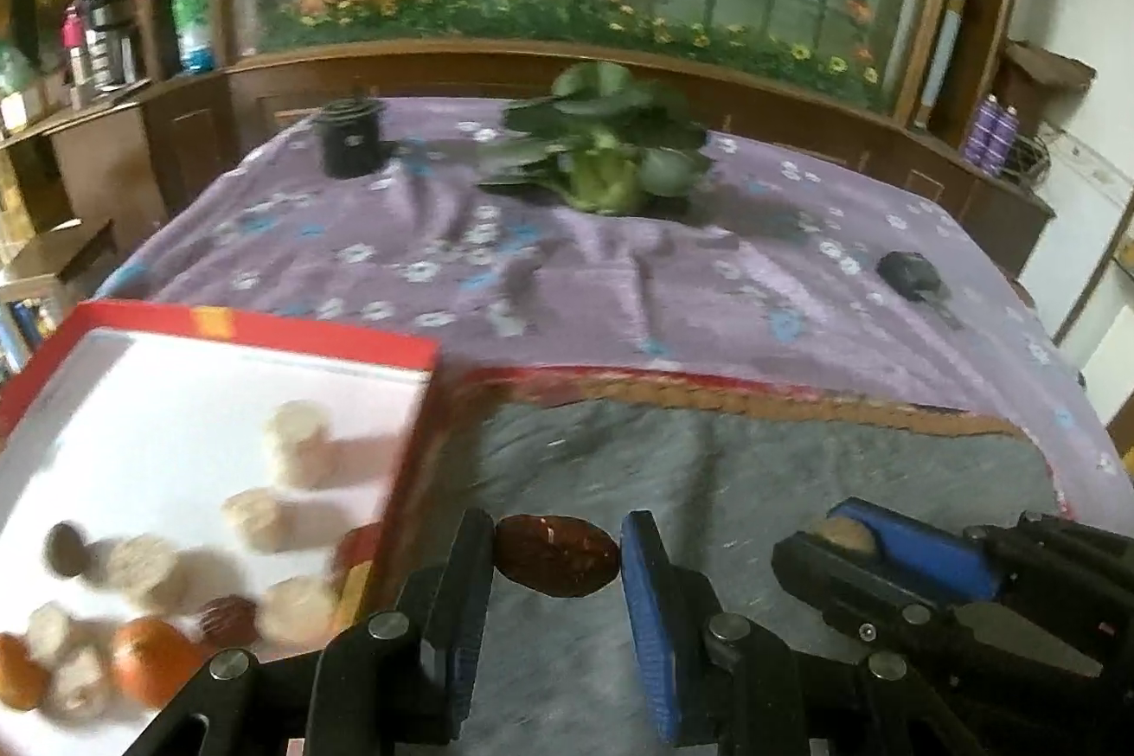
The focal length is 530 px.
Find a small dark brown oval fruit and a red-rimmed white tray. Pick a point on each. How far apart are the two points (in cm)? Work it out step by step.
Small dark brown oval fruit: at (563, 556), depth ≈ 11.5 cm
Red-rimmed white tray: at (131, 424), depth ≈ 21.6 cm
Offset across the image ≈ 22.6 cm
Depth offset = 21.6 - 11.5 = 10.1 cm
Total distance = sqrt(offset across the image^2 + depth offset^2) = sqrt(22.6^2 + 10.1^2) = 24.8 cm
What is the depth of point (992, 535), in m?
0.112
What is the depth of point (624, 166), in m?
0.357
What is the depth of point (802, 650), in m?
0.176
